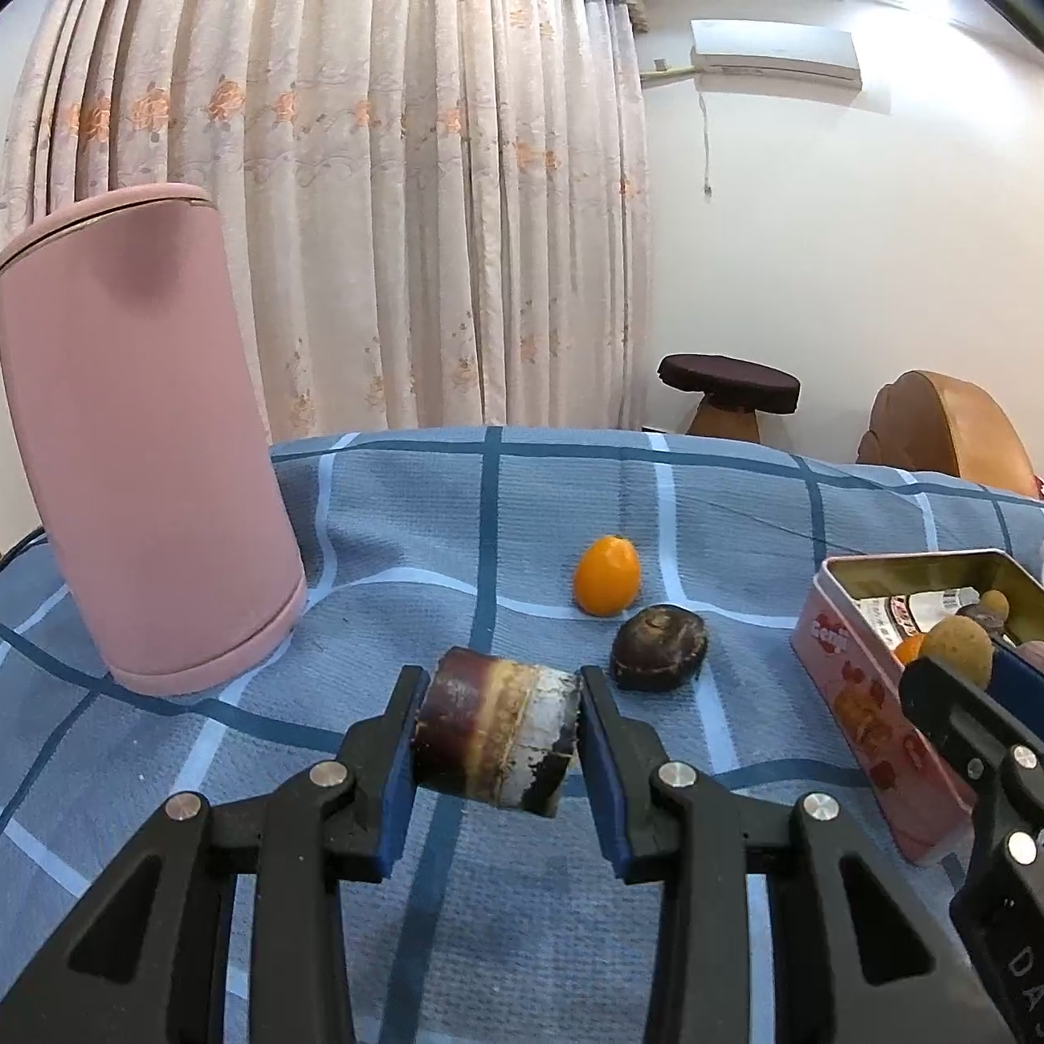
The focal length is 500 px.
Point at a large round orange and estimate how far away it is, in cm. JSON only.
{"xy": [605, 581], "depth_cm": 24.1}
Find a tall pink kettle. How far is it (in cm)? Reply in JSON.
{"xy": [123, 360], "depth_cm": 13.7}
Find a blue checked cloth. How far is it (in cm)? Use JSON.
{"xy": [502, 929], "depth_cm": 11.9}
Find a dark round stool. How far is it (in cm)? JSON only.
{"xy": [734, 389], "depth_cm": 170.7}
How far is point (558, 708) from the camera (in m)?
0.09
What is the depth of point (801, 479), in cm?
27.5
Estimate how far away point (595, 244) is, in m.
1.73
